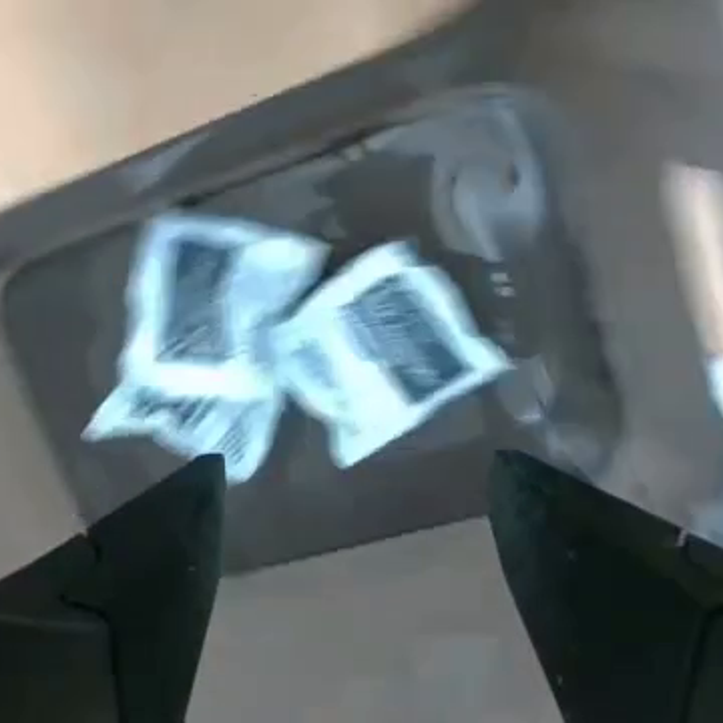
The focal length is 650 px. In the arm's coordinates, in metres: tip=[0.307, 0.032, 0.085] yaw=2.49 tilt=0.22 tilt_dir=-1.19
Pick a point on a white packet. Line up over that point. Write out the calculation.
White packet: at (380, 350)
Where the gripper would land: (383, 368)
Gap right in the picture ≈ -0.001 m
Gap up in the picture ≈ 0.004 m
Picture right, in the arm's axes = (cos(yaw), sin(yaw)) = (cos(2.49), sin(2.49)) = (-0.795, 0.606)
Picture up, in the arm's axes = (-sin(yaw), cos(yaw)) = (-0.606, -0.795)
Move = gap right * picture right + gap up * picture up = -0.001 * (-0.795, 0.606) + 0.004 * (-0.606, -0.795) = (-0.002, -0.004) m
New position = tip + move = (0.307, 0.032) + (-0.002, -0.004) = (0.305, 0.028) m
Length of the move = sqrt((-0.002)^2 + (-0.004)^2) = 0.004 m
Lined up already (within 0.02 m)? 0.004 < 0.02, so yes
